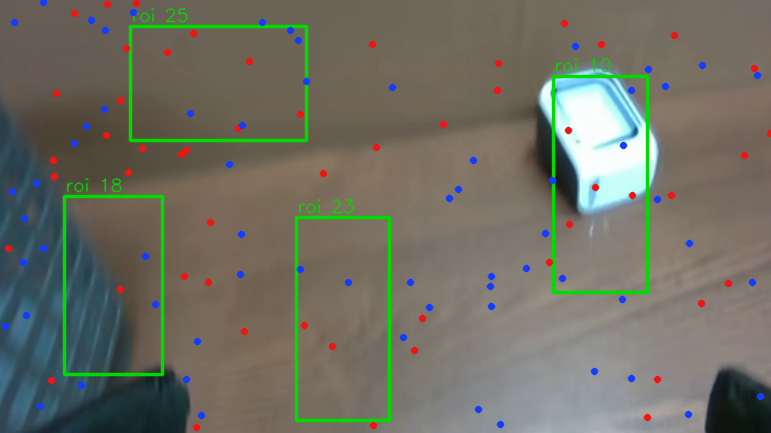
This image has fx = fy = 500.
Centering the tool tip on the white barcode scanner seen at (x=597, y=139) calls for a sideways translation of 6 inches to the right.
